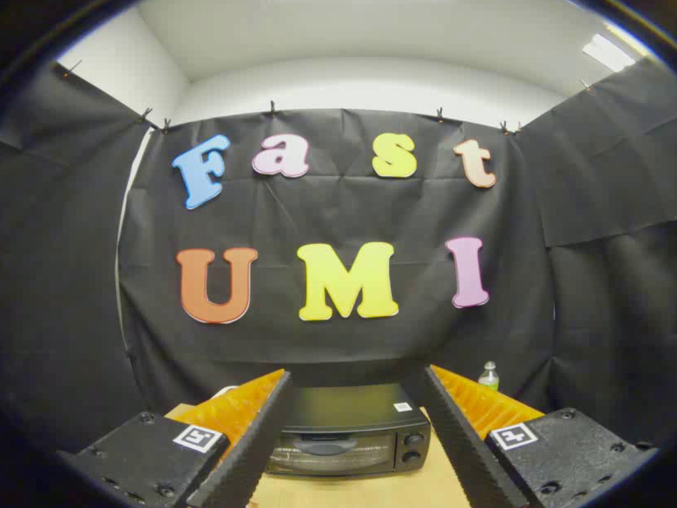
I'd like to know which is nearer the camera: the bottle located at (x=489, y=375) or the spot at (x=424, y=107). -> the bottle located at (x=489, y=375)
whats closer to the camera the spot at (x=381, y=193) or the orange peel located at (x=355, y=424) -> not visible
